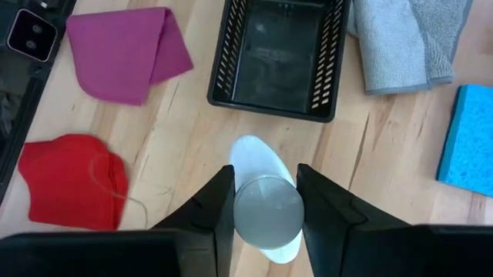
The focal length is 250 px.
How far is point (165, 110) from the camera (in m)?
0.28
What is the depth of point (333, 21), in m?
0.25
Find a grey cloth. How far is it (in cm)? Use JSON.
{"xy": [408, 30], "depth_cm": 25.0}
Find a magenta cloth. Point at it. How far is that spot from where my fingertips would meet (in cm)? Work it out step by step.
Where the fingertips would meet: at (269, 179), depth: about 10.9 cm
Magenta cloth: at (129, 48), depth: about 27.8 cm
Forward = object depth - fingertip depth = 27.8 - 10.9 = 16.9 cm
Right of the fingertips: about -14.0 cm
Down from the fingertips: about -11.7 cm
Distance = sqrt(forward^2 + right^2 + down^2) = sqrt(16.9^2 + (-14.0)^2 + (-11.7)^2) = 24.9 cm
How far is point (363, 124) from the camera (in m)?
0.27
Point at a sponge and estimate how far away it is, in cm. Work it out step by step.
Location: (466, 164)
Edges: (464, 85), (464, 188)
Size in pixels = 188 - 85 = 103 px
True size: about 10.4 cm
Depth = focal length * true size / size in pixels = 250 * 10.4 / 103 = 25.2 cm
